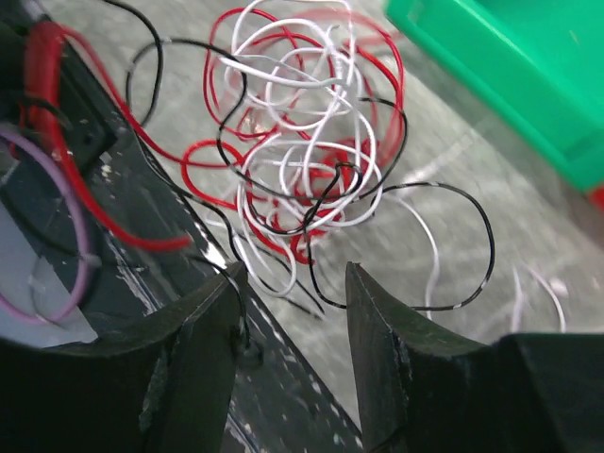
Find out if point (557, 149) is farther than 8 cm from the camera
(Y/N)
Y
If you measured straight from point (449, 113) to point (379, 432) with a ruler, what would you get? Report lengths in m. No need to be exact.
About 0.16 m apart.
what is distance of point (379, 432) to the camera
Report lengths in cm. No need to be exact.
Looks like 8 cm.
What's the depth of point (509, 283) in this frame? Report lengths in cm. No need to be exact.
19 cm, roughly.
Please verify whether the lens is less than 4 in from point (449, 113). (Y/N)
N
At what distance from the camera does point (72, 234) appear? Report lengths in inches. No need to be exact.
11 in, roughly.
